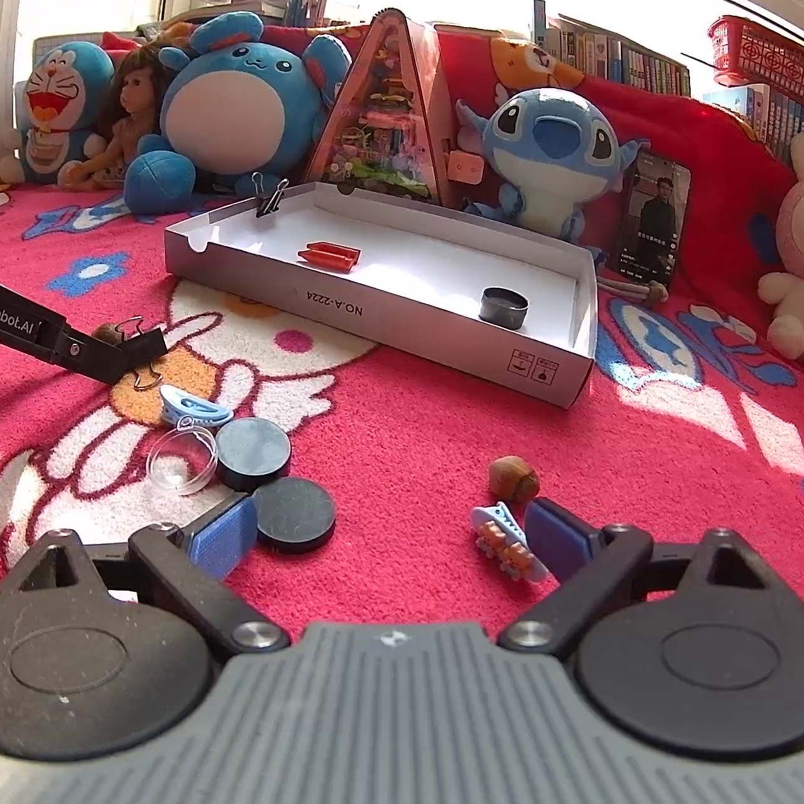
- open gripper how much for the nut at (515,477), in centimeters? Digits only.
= 2.2
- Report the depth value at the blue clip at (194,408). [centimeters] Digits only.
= 19.6
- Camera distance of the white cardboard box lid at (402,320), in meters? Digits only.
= 0.264
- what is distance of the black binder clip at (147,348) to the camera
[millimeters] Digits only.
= 222
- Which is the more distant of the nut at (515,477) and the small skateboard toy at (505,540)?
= nut
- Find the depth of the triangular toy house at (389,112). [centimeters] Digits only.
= 45.2
